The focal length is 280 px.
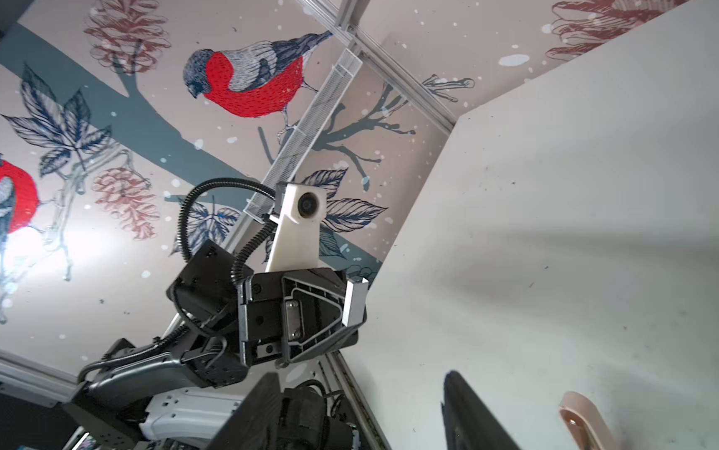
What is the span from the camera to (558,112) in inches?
18.94

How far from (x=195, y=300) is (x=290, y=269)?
0.099m

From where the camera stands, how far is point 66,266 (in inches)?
24.17

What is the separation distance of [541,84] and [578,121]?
0.578ft

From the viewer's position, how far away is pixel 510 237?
431 millimetres

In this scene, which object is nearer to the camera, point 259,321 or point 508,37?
point 259,321

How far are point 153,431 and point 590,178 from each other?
0.684 m

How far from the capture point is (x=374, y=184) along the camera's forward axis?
2.728 feet

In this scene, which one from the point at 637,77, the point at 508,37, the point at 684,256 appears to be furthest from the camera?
the point at 508,37

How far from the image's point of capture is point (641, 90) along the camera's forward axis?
14.46 inches

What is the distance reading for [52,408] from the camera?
652 millimetres

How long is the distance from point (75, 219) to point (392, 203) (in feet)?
2.495

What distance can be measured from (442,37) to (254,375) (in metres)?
0.790

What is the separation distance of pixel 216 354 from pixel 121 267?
521 millimetres

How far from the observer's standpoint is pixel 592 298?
11.62 inches

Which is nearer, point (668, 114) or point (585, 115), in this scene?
point (668, 114)

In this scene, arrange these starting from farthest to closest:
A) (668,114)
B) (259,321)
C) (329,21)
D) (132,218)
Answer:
1. (329,21)
2. (132,218)
3. (668,114)
4. (259,321)

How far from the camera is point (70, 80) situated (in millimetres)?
610

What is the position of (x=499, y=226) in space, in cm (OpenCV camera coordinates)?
(23.1, 0.2, 46.3)

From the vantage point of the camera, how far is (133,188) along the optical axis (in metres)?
0.648

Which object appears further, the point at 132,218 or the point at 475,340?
the point at 132,218

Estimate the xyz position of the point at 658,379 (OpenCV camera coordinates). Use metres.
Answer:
(0.241, 0.117, 0.226)

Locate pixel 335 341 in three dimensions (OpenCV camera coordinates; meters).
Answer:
(-0.017, 0.077, 0.201)
